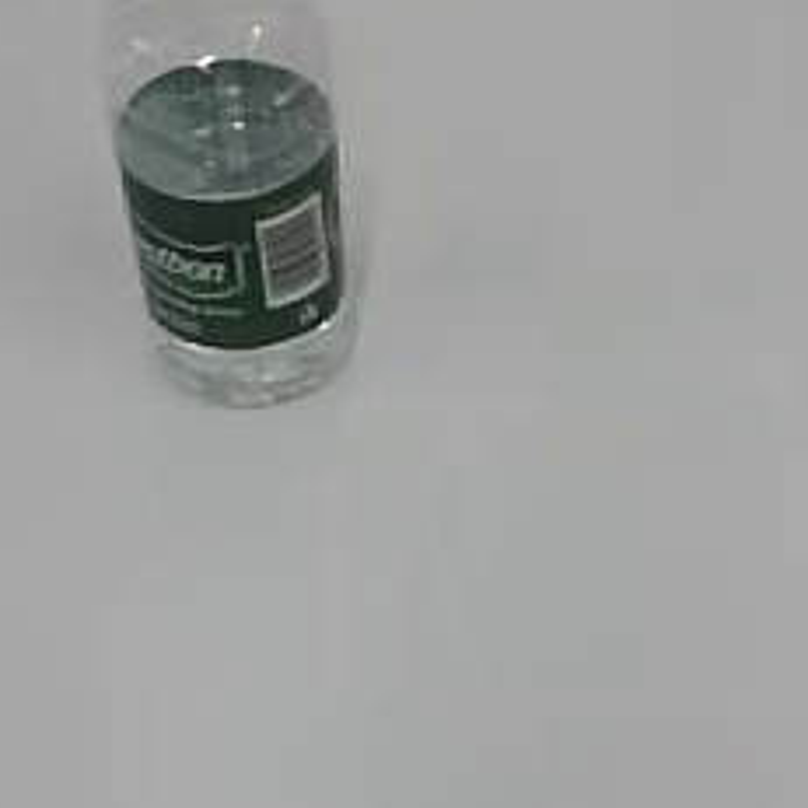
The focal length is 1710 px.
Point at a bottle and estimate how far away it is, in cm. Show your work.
Position in the image: (229, 141)
Edges: (110, 113), (331, 76)
Span in pixels = √((331 - 110)² + (113 - 76)²) = 224 px
Real span ≈ 5.7 cm
Depth = focal length × real span / span in pixels = 1710 × 5.7 / 224 = 43.5 cm
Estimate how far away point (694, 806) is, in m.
0.424
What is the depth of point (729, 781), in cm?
42.9
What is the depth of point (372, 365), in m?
0.523
